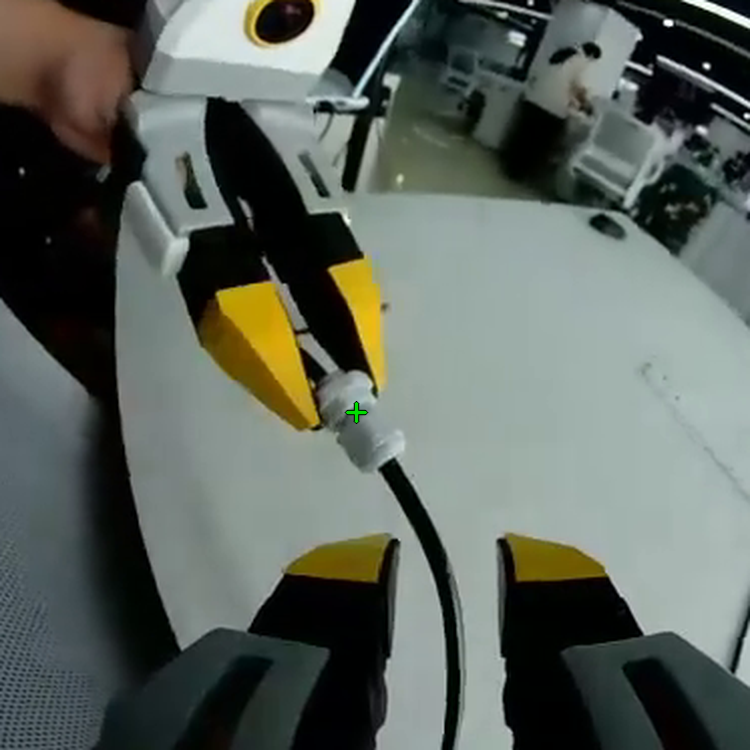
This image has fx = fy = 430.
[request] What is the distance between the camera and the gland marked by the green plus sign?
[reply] 12.5 centimetres
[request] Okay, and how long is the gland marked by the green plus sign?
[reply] 3.2 centimetres
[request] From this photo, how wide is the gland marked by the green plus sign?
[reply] 1.6 centimetres
